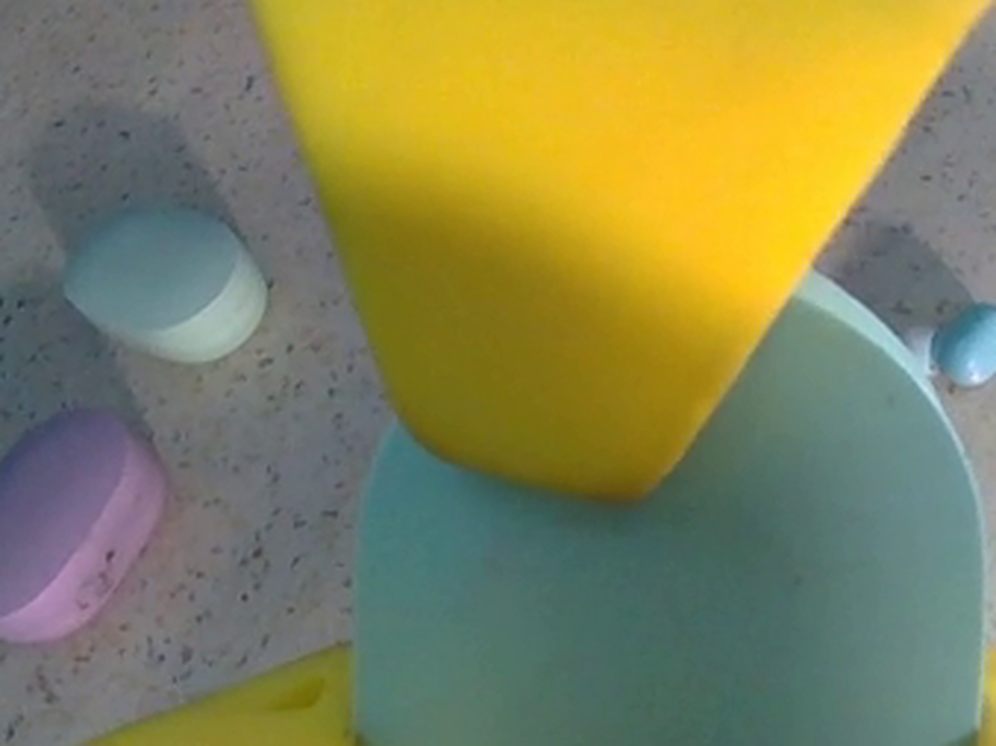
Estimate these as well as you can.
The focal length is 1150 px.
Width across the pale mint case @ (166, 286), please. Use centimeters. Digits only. 5.8
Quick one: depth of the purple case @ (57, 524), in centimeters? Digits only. 28.0
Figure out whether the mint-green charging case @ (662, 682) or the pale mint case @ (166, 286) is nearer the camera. mint-green charging case
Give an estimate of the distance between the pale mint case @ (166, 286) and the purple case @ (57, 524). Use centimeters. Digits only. 7.1
